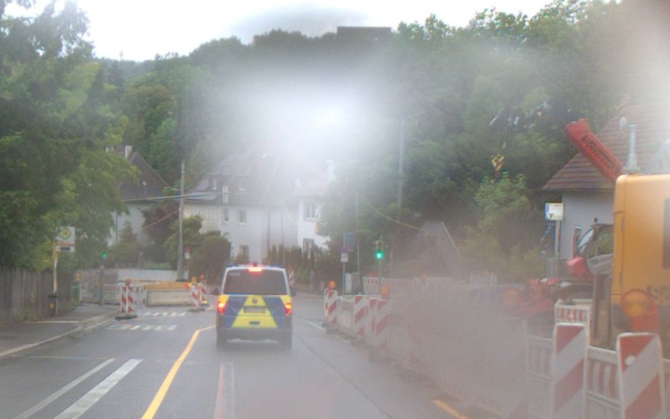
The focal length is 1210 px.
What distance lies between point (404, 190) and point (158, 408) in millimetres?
65589

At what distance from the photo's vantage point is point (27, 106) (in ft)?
97.2

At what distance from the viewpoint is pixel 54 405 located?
15.1m

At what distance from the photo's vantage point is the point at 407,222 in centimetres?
8050

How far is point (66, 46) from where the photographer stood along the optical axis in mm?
31921

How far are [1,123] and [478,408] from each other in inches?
796

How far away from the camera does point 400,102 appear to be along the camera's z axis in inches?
3192

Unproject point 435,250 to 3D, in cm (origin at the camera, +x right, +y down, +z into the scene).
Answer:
(574, 226, 7087)

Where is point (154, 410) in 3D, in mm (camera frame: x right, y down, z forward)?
(-2262, 2405, 15001)

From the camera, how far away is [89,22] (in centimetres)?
3171

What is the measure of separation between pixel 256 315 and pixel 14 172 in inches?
462

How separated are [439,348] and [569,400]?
32.9 feet

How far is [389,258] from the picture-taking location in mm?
74947

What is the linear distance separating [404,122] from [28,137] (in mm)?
45579

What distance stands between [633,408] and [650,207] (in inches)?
153

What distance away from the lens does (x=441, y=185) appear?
72200mm

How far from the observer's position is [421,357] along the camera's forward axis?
2136cm

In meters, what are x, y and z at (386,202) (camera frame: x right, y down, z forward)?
(3.00, -0.39, 73.76)
